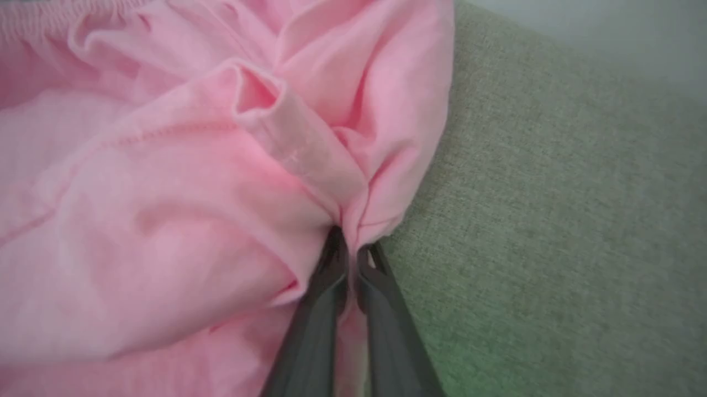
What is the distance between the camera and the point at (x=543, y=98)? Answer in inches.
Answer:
Approximately 5.8 inches.
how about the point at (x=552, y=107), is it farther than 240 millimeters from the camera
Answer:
No.
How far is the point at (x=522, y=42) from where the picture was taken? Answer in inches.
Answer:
Around 5.8 inches.
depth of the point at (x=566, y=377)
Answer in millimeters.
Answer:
The camera is 101 millimeters from the point at (x=566, y=377).
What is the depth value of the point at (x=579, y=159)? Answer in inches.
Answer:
Looks like 5.3 inches.
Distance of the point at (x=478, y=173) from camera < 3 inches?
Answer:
No.
